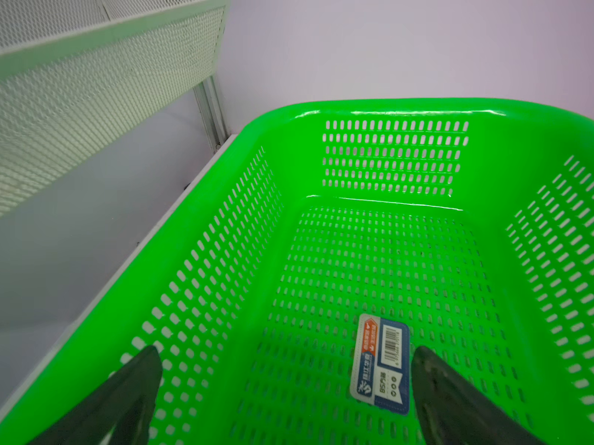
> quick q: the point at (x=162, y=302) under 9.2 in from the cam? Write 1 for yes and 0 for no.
1
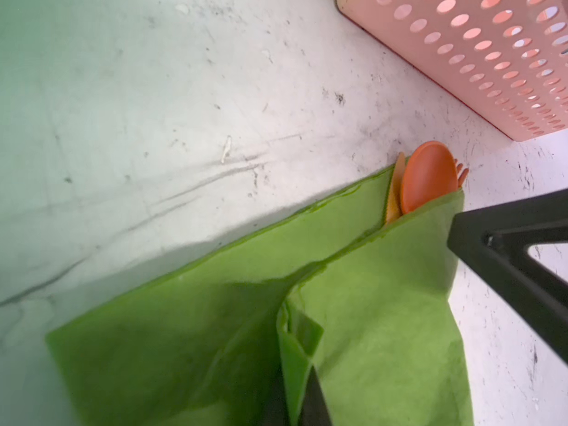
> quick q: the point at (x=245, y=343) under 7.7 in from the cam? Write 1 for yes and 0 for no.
1
